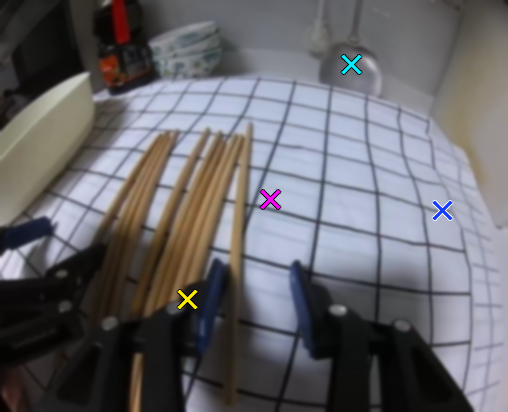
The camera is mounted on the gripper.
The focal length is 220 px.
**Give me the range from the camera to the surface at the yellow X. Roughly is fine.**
Approximately 84 millimetres

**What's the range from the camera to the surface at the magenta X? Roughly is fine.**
Approximately 159 millimetres

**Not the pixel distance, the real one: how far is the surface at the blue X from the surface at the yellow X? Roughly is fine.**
Approximately 213 millimetres

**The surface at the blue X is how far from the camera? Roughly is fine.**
Approximately 146 millimetres

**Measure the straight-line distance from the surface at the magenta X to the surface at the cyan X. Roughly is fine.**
Approximately 237 millimetres

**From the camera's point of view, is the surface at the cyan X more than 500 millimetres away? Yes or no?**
No

